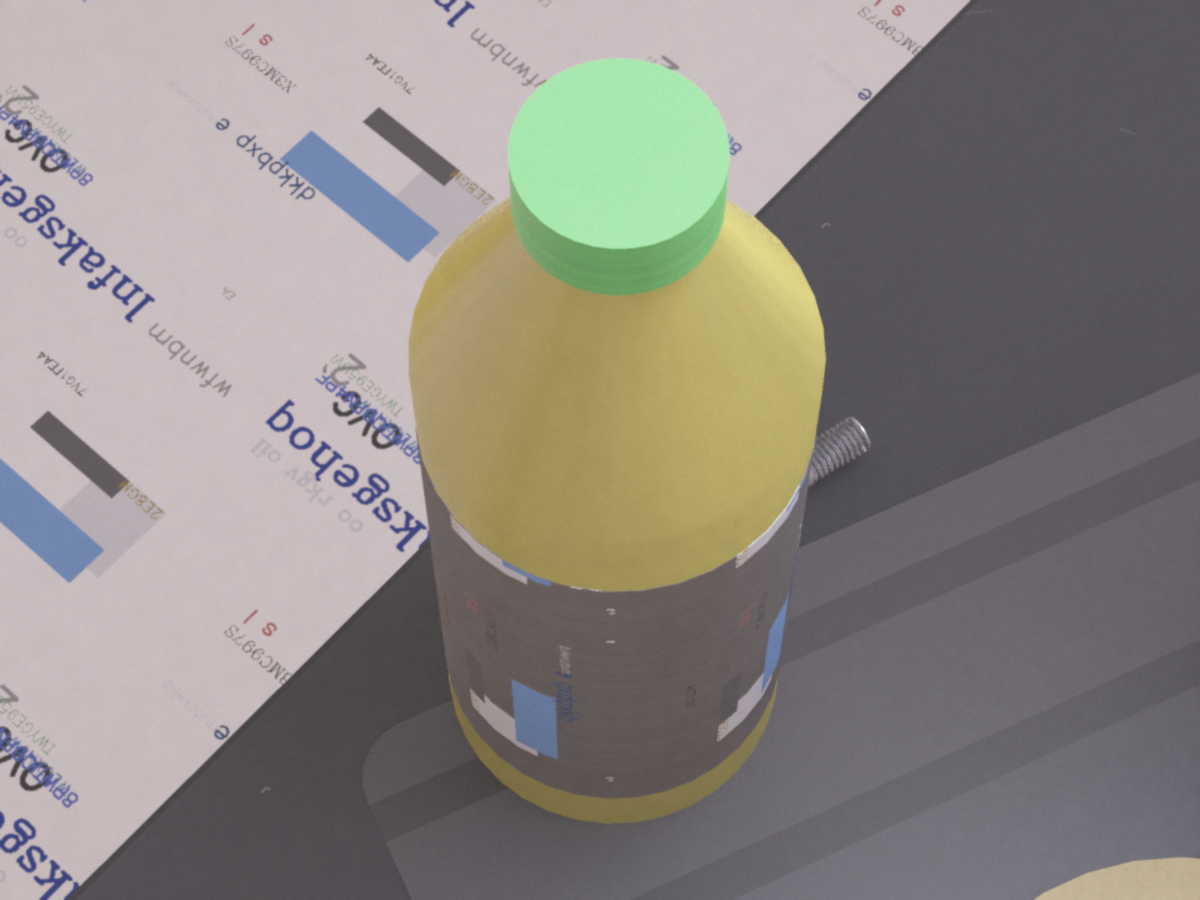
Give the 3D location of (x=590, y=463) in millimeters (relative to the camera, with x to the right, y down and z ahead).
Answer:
(-1, 2, 421)

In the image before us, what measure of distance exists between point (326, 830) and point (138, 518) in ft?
3.227

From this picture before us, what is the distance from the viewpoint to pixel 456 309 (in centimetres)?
42.8

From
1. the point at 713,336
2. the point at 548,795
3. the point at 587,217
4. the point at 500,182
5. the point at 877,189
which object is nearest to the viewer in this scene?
the point at 587,217

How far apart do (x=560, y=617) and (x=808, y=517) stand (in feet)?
0.421

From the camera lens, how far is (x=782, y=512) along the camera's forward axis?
1.486ft

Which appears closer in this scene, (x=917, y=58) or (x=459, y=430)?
(x=459, y=430)

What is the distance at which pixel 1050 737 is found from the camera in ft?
1.831

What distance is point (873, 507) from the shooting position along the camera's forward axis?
58.0 centimetres

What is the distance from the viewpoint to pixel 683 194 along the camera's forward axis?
388 millimetres

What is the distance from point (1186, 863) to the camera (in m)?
0.522

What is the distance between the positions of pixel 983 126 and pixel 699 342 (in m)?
0.223

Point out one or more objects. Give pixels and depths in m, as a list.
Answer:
- bottle (615,451): 0.420 m

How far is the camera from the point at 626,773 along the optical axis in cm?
52.5

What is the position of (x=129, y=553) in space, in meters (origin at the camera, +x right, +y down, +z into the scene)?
(-0.245, 0.054, 1.507)

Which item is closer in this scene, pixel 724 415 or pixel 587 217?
pixel 587 217

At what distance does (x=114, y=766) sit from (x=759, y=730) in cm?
95.2

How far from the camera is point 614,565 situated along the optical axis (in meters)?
0.438
